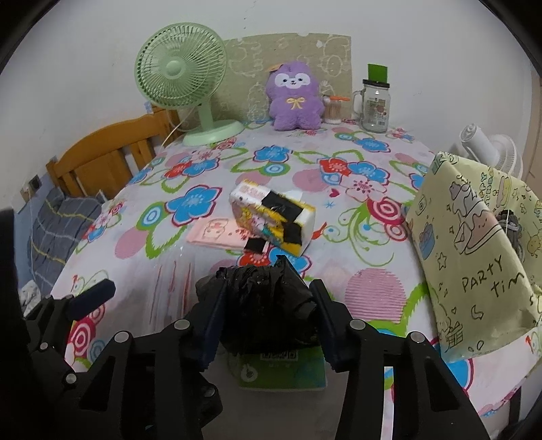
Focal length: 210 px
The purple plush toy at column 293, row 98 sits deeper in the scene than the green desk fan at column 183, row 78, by 11 cm.
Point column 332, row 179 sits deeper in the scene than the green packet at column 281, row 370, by 18 cm.
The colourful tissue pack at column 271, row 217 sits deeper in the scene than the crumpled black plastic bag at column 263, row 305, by 7 cm.
